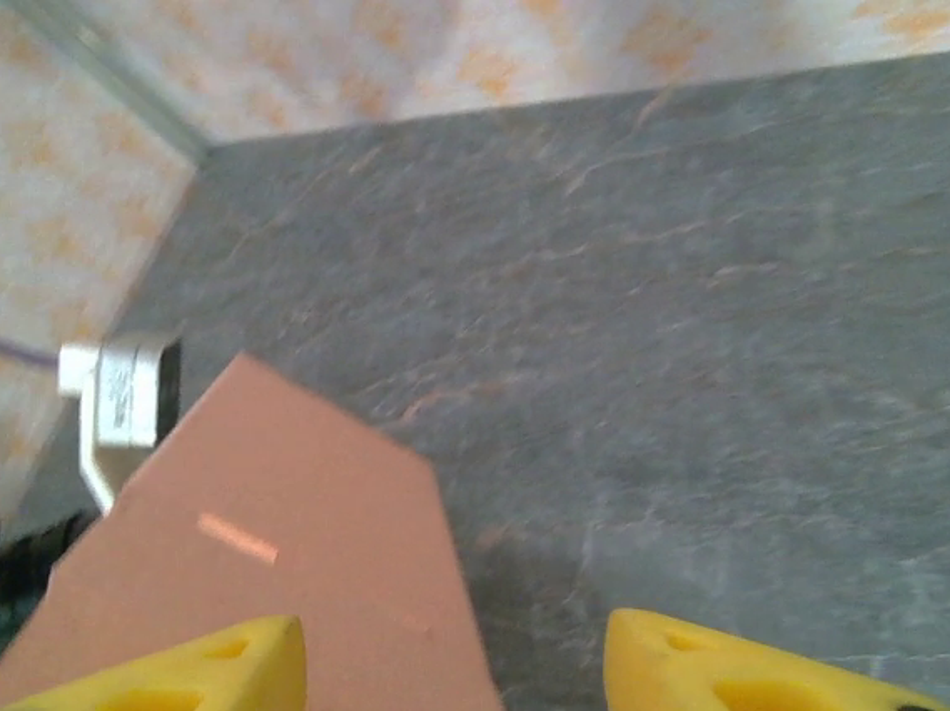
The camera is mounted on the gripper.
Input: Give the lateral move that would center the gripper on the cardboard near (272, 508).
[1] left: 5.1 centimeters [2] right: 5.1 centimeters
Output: 1
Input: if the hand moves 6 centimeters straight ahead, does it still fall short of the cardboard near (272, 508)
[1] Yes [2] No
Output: 1
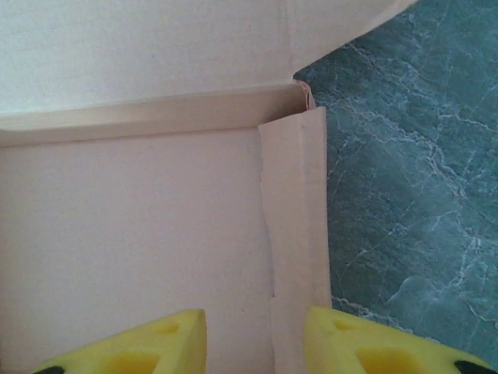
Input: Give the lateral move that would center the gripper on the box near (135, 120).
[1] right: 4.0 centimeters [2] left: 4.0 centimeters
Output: 2
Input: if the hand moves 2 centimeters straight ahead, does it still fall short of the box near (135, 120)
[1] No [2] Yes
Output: 2
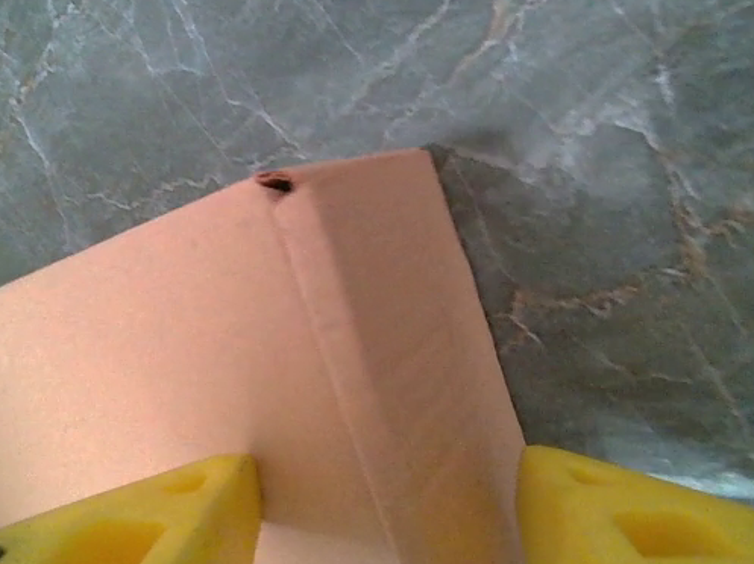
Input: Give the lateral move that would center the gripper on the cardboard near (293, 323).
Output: left: 1.2 centimeters
